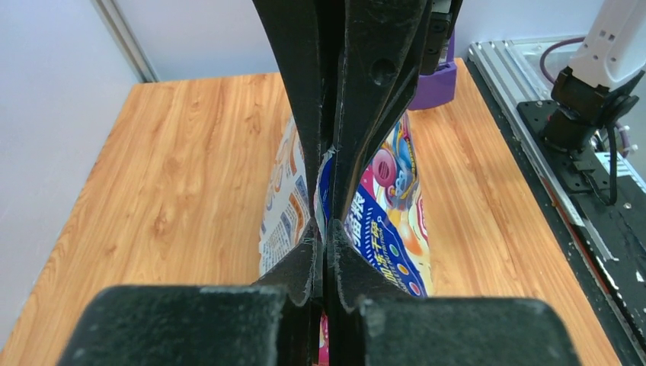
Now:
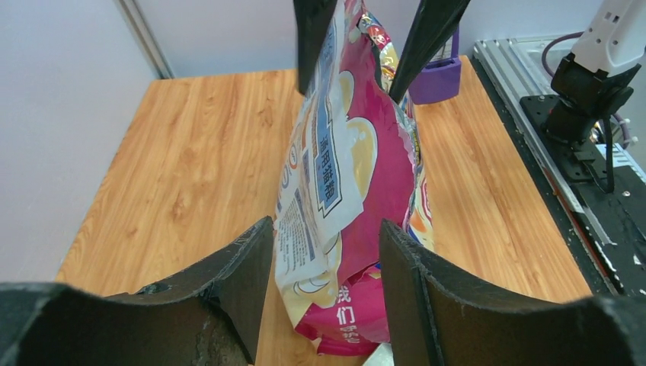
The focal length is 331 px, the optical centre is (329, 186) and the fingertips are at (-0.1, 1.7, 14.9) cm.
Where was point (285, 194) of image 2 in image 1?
[269, 216]
